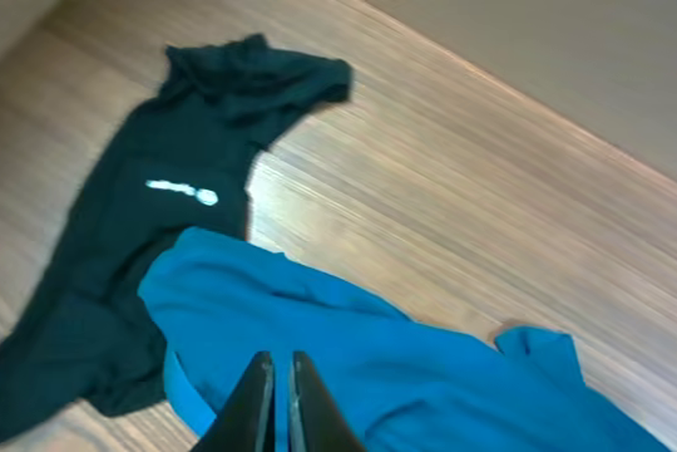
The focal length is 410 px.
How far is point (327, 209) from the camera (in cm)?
46.8
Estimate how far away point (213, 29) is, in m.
0.53
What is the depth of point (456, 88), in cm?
51.7
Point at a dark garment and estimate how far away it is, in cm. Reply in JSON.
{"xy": [82, 350], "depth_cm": 39.2}
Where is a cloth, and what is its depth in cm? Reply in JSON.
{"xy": [433, 393], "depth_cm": 38.8}
